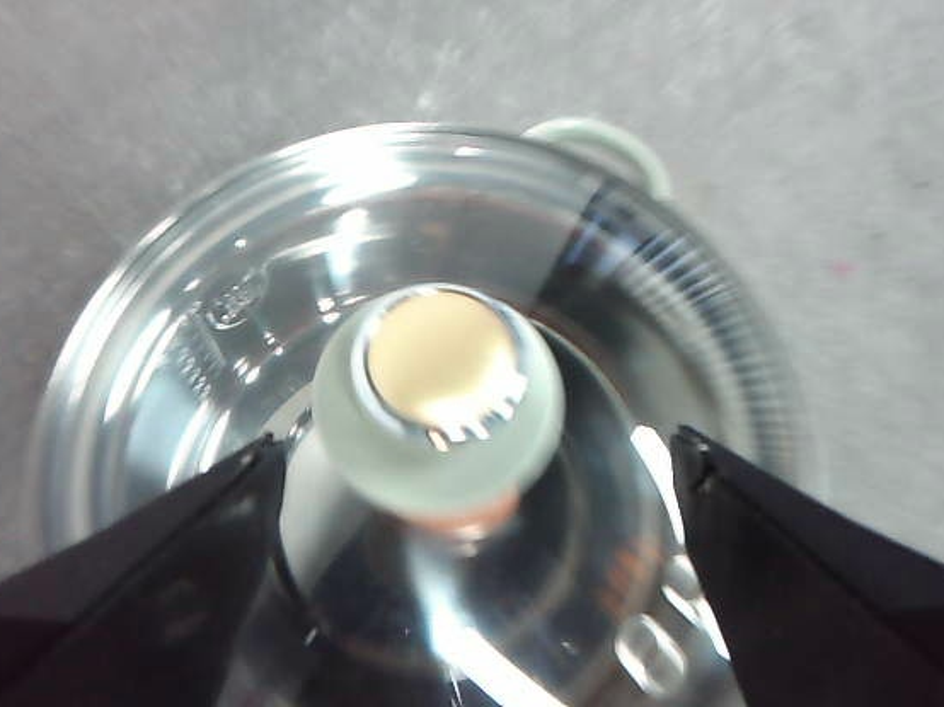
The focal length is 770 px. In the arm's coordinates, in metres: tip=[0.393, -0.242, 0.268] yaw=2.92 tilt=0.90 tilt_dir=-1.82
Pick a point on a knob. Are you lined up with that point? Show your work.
Knob: at (440, 397)
Going straight down, the gripper lands at: (456, 637)
Offset right in the picture ≈ -0.007 m
Offset up in the picture ≈ 0.035 m
Picture right, in the arm's axes = (cos(yaw), sin(yaw)) = (cos(2.92), sin(2.92)) = (-0.976, 0.220)
Picture up, in the arm's axes = (-sin(yaw), cos(yaw)) = (-0.220, -0.976)
Move = offset right · picture right + offset up · picture up = -0.007 · (-0.976, 0.220) + 0.035 · (-0.220, -0.976) = (-0.001, -0.036) m
Target = tip + move = (0.393, -0.242) + (-0.001, -0.036) = (0.392, -0.278) m
Distance to move = √((-0.001)² + (-0.036)²) = 0.036 m
Lined up (within 0.02 m)? 0.036 ≥ 0.02, so no
